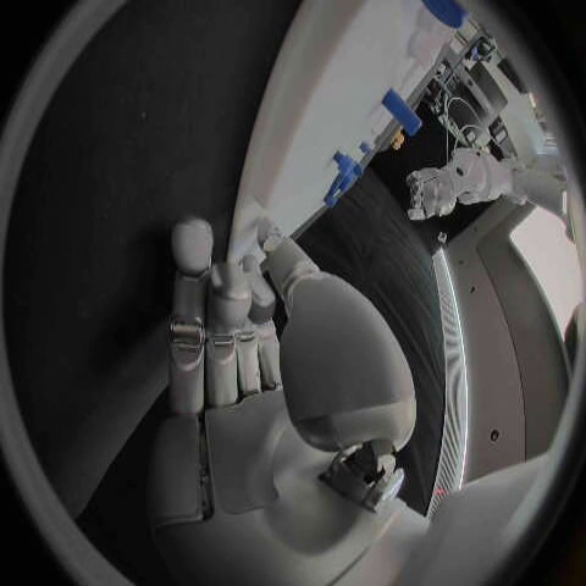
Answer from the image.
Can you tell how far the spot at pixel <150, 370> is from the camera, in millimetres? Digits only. 121
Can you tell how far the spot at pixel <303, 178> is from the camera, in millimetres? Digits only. 97
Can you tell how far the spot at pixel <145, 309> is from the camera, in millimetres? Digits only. 74
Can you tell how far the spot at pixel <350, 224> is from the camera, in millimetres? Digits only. 1161
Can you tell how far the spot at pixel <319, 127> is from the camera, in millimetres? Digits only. 61
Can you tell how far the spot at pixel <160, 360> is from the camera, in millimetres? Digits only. 130
